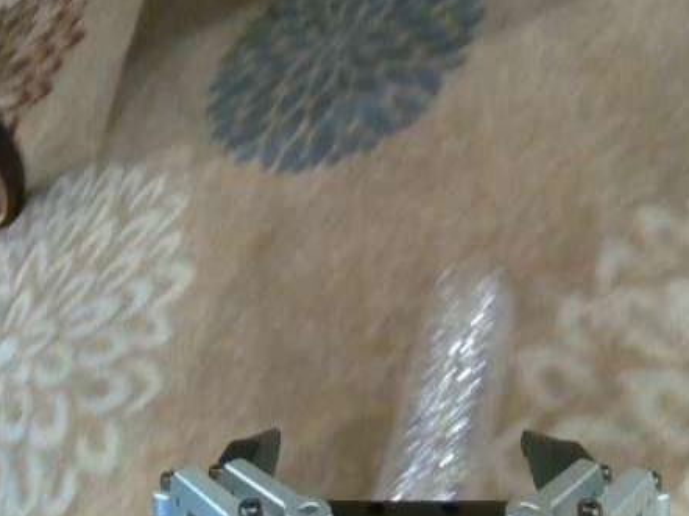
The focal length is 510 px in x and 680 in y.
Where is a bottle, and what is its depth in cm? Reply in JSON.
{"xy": [448, 371], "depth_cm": 37.7}
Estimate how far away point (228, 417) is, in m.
0.419
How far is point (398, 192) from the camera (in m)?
0.486
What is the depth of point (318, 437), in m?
0.386
